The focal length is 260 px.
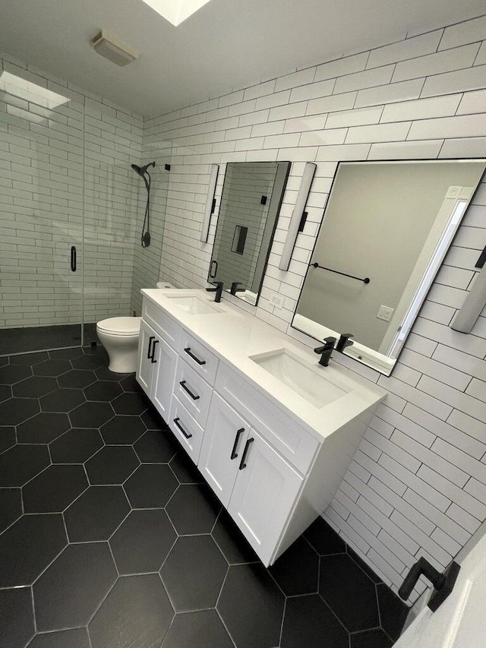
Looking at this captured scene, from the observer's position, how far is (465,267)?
0.98 m

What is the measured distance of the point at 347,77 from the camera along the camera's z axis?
4.13 feet

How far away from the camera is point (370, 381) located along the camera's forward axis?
1255 millimetres

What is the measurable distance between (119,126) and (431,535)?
13.1 feet

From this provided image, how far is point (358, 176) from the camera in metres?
1.26

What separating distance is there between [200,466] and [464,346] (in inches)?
55.2

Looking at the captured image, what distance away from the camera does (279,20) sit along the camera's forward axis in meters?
1.17

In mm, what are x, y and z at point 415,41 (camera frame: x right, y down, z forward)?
(707, -1156, 1055)

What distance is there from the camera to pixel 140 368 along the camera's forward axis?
2.07 metres

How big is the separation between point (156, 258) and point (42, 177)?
1.22m

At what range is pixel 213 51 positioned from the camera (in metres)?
1.48

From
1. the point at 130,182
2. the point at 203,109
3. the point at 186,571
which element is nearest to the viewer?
the point at 186,571

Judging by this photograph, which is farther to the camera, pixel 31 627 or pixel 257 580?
pixel 257 580

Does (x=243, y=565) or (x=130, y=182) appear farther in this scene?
(x=130, y=182)

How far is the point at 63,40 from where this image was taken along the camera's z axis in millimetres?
1699

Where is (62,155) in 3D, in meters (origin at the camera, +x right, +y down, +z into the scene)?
(-1.71, -1.60, 2.44)

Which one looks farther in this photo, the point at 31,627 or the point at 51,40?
the point at 51,40

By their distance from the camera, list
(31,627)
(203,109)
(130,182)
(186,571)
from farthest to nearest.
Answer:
1. (130,182)
2. (203,109)
3. (186,571)
4. (31,627)

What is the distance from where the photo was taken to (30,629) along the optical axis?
923 mm

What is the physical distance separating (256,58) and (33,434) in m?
2.63

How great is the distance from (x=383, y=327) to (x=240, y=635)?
1412mm

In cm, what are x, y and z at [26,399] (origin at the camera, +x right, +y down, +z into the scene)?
(-158, 56, 188)

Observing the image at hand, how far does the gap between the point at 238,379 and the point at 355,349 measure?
626mm
